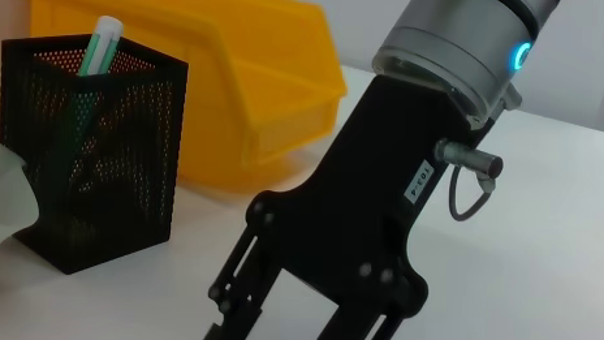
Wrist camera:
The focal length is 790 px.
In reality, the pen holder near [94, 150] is 0.087m wide.
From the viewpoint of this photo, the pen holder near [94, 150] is 0.407m away.
